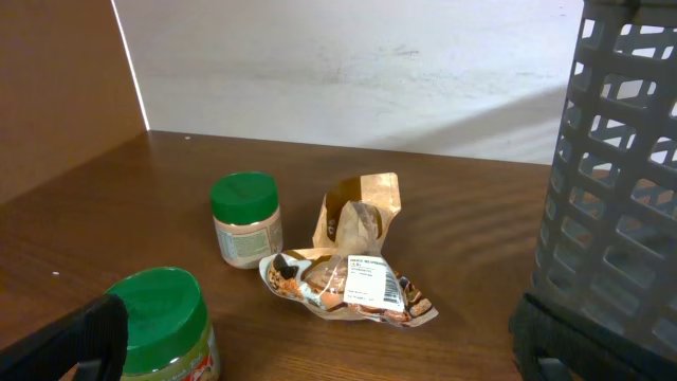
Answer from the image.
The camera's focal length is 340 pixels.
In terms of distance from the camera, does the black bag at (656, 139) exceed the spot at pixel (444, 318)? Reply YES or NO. no black bag visible
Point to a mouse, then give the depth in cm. no mouse in this image
crumpled snack bag visible? Reply YES or NO. YES
What distance is there between the spot at pixel (333, 229) and the green-lidded jar at (159, 324)? about 18.3 centimeters
